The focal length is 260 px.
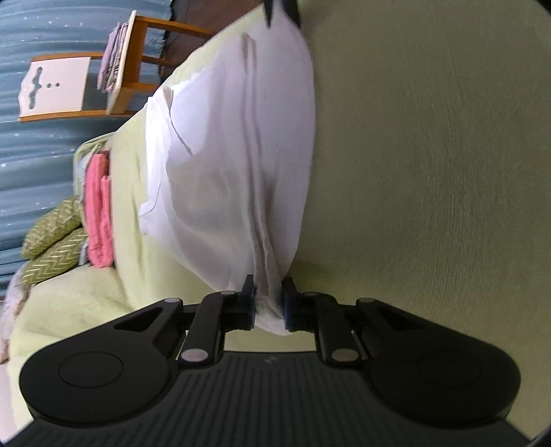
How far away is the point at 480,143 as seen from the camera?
7.9 centimetres

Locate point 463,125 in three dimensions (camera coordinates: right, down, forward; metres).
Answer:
(0.083, -0.042, 0.083)

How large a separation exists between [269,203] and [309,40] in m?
0.110

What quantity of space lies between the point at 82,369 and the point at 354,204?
13.2 cm

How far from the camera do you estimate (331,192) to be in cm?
13.6

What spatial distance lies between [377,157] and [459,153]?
4.1cm

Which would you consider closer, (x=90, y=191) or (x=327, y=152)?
(x=327, y=152)

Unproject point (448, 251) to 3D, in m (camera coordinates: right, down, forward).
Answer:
(0.078, 0.013, 0.095)

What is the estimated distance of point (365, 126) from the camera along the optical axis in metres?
0.117

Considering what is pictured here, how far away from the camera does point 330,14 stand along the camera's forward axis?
0.119 meters

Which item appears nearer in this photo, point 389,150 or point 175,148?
point 389,150

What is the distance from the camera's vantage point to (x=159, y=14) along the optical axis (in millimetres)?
1204

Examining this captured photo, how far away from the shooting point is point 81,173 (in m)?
1.044

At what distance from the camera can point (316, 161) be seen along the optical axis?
14.1 cm

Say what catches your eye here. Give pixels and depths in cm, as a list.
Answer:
- green sofa cover [430,171]: 9.8 cm
- wooden chair [127,61]: 76.8 cm
- white garment [234,154]: 17.6 cm

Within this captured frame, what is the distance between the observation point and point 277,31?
0.469ft

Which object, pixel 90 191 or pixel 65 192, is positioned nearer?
pixel 90 191

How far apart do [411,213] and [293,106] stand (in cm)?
9.0
